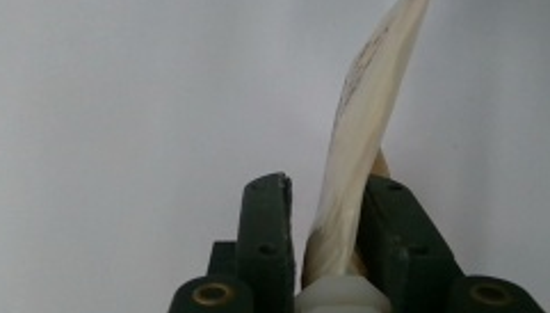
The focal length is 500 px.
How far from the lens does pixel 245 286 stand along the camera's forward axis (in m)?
0.075

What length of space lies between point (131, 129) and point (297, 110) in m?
0.089

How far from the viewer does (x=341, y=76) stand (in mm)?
241

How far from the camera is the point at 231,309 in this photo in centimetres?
6.9

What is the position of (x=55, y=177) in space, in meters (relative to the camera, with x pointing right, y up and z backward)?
(-0.119, -0.011, -0.267)

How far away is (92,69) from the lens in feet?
0.898

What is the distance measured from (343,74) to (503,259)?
110 mm

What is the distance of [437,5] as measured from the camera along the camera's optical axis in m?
0.237

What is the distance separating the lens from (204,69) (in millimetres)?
258

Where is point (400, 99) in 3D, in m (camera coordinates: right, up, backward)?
(0.058, 0.026, -0.233)

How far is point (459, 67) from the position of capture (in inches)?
9.03

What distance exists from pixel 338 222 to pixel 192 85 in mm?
174

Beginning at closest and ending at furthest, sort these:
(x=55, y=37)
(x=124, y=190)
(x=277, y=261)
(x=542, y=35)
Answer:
(x=277, y=261) < (x=542, y=35) < (x=124, y=190) < (x=55, y=37)

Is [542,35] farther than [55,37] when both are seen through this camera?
No

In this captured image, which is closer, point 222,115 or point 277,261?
point 277,261

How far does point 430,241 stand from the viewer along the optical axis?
0.083m

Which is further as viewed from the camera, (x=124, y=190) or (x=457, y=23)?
(x=124, y=190)

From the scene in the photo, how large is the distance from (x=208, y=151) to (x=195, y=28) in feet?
0.219

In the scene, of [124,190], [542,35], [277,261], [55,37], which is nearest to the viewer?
[277,261]

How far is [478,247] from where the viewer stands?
213 mm

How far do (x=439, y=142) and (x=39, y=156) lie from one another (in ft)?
0.685

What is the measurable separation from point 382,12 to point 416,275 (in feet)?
0.618

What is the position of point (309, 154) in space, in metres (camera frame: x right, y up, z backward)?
(0.016, 0.001, -0.238)
